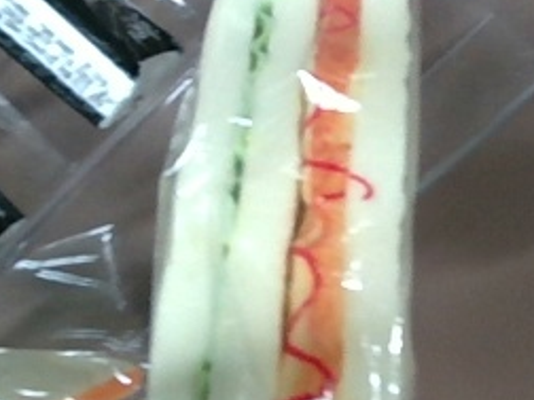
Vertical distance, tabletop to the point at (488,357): 0.00 meters
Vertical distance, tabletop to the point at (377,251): 0.22 meters
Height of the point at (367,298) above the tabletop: 0.23 meters
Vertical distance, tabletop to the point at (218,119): 0.20 meters
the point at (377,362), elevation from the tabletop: 0.24 meters
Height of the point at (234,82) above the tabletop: 0.19 meters
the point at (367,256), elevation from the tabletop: 0.23 meters
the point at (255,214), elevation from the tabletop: 0.22 meters
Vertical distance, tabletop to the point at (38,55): 0.14 meters
